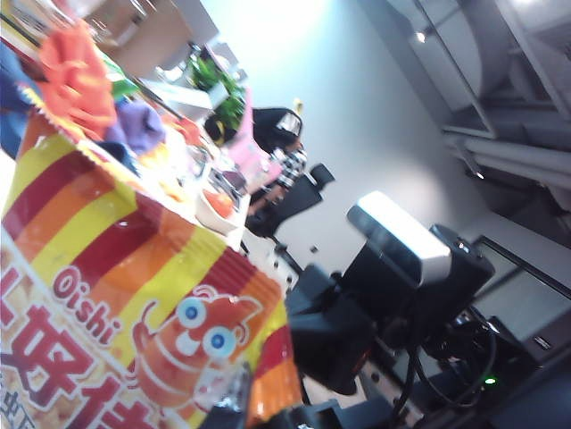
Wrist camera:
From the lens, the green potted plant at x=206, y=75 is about 143.4 cm away.
